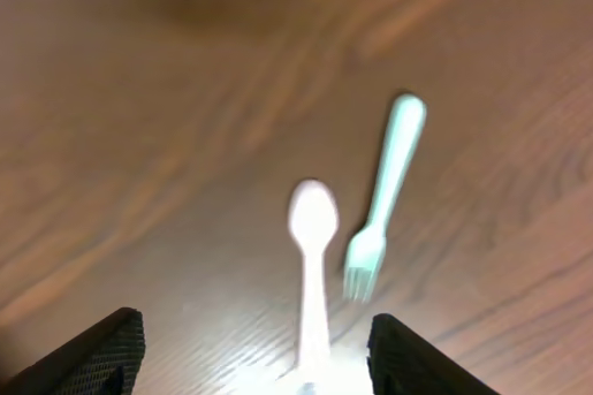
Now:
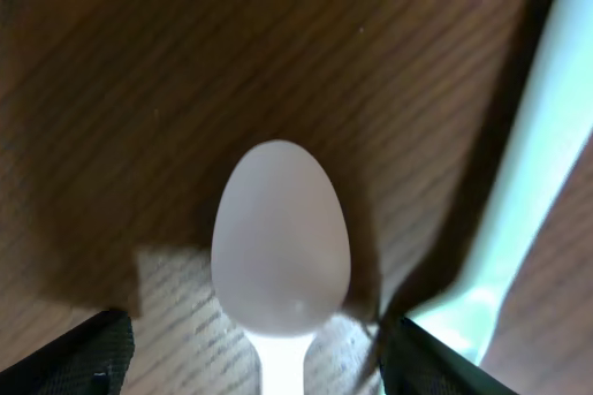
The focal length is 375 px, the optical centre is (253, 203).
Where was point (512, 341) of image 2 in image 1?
[393, 251]
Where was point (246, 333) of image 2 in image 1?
[301, 247]
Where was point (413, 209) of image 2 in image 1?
[355, 203]
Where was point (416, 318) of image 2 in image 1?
[358, 239]
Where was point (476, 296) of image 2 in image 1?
[376, 231]
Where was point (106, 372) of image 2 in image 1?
on the gripper
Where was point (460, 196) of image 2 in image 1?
[369, 199]
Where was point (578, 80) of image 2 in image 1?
[397, 164]
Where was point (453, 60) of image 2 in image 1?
[363, 158]
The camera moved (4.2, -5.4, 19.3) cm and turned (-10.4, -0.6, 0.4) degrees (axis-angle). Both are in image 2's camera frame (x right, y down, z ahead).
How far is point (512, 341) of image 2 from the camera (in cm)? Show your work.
Same point in image 1: (393, 251)
Lens distortion: small
With the camera's turn undone = (393, 251) rotated by (10.4, 0.6, -0.4) degrees = (397, 182)
Parallax in y = 182 − 341 = -159 px
Pixels from centre = 182 − 203 = -21 px
Depth = (focal length × move down − pixels from centre × move ahead) ÷ parallax = (375 × (-5.4) − (-21) × 19.3) ÷ (-159) = (-2025 − (-405.3)) ÷ (-159) = -1619.7 ÷ (-159) = 10.2 cm
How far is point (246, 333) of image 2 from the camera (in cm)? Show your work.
Same point in image 1: (301, 247)
Lens distortion: small
With the camera's turn undone = (301, 247) rotated by (10.4, 0.6, -0.4) degrees = (305, 178)
Parallax in y = 178 − 333 = -155 px
Pixels from centre = 178 − 203 = -25 px
Depth = (focal length × move down − pixels from centre × move ahead) ÷ parallax = (375 × (-5.4) − (-25) × 19.3) ÷ (-155) = (-2025 − (-482.5)) ÷ (-155) = -1542.5 ÷ (-155) = 10.0 cm
